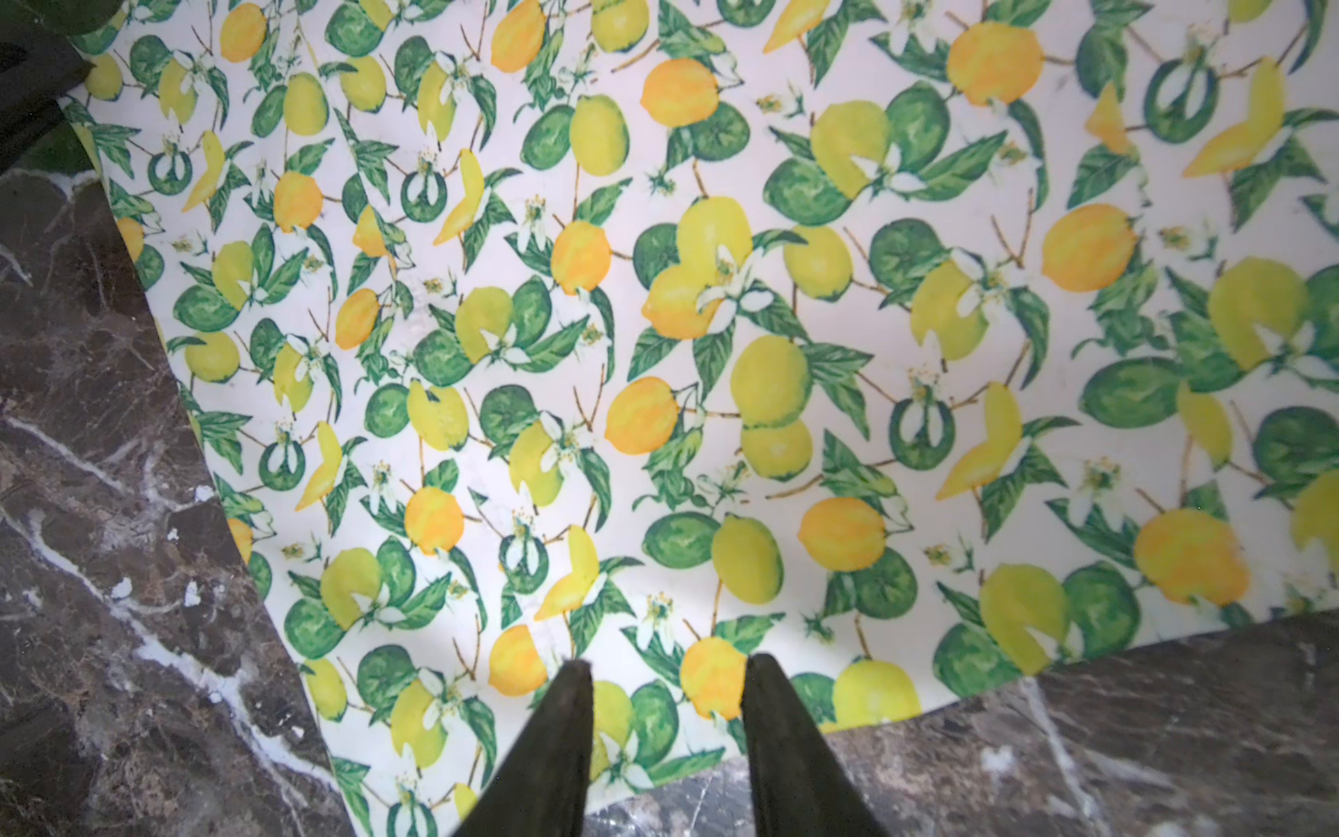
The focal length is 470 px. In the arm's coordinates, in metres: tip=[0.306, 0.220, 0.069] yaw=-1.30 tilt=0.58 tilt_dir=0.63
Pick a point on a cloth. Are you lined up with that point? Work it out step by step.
Cloth: pixel (694, 335)
Going straight down, the gripper lands at: (702, 601)
Offset right in the image ≈ -0.001 m
Offset up in the image ≈ 0.077 m
Image right, in the arm's axes = (cos(yaw), sin(yaw)) = (cos(-1.30), sin(-1.30)) = (0.267, -0.964)
Image up, in the arm's axes = (-sin(yaw), cos(yaw)) = (0.964, 0.267)
Move = offset right · image right + offset up · image up = -0.001 · (0.267, -0.964) + 0.077 · (0.964, 0.267) = (0.074, 0.022) m
Target = tip + move = (0.306, 0.220) + (0.074, 0.022) = (0.380, 0.242) m
Length of the move = √(0.074² + 0.022²) = 0.077 m
Lined up (within 0.02 m)? 0.077 ≥ 0.02, so no
